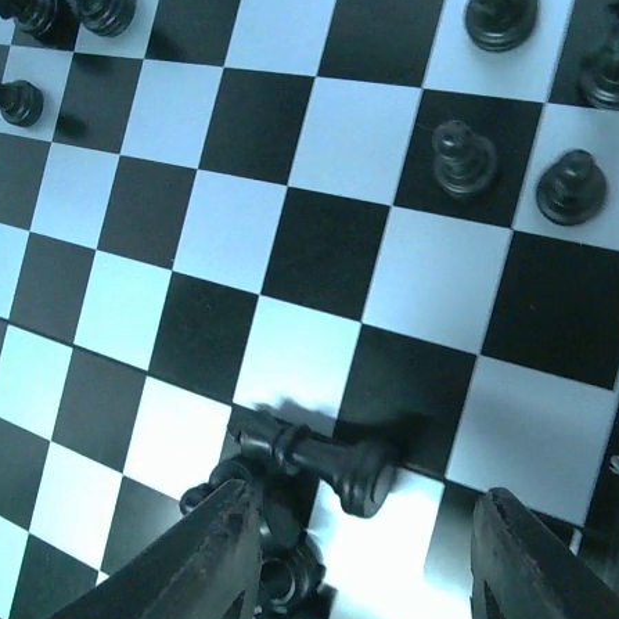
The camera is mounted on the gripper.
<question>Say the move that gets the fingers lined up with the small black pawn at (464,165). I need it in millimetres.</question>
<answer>21 millimetres right and 47 millimetres up should do it.</answer>
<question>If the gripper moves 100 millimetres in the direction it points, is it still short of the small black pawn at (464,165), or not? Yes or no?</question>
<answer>no</answer>
